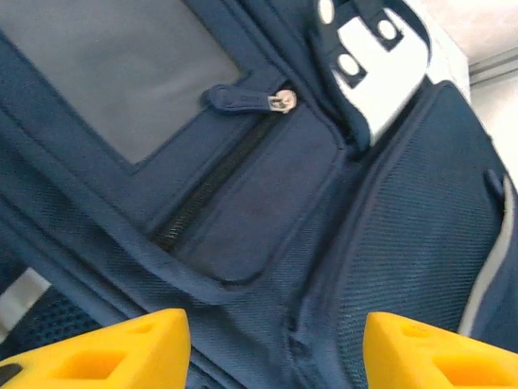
Q1. what in-plane offset gets the end effector aligned with the bag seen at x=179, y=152 in the wrist cam view
A1. left by 39 mm, up by 23 mm

Q2. gripper to the zipper slider: go left or go right?
A2. left

Q3. How far does the TCP still need to travel forward to reach the level of the zipper slider?
A3. ~95 mm

Q4. What's the approach-axis offset to the bag from the fingertips?
A4. ~67 mm

